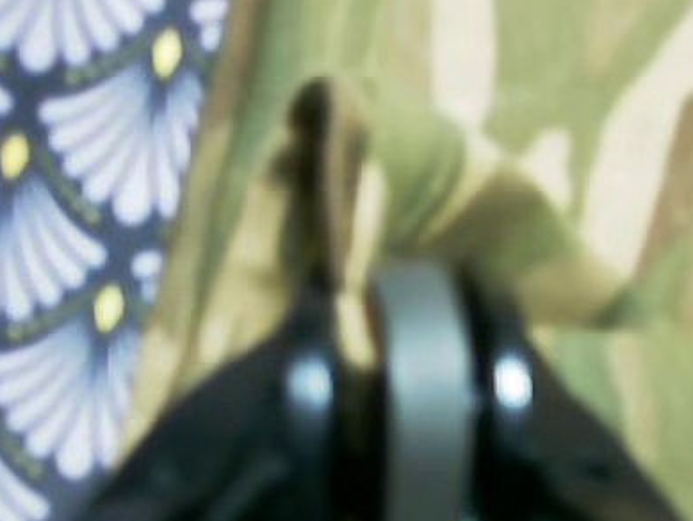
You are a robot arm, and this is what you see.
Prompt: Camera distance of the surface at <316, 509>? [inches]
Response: 3.8 inches

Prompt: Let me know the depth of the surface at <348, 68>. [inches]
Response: 6.2 inches

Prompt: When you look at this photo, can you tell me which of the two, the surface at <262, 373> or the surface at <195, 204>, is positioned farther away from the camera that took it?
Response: the surface at <195, 204>

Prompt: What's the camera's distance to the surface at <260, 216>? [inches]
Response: 5.9 inches

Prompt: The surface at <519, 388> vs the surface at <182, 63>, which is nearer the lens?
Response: the surface at <519, 388>

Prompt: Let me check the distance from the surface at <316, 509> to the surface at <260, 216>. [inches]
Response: 2.5 inches

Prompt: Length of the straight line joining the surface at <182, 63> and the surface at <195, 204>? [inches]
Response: 0.9 inches

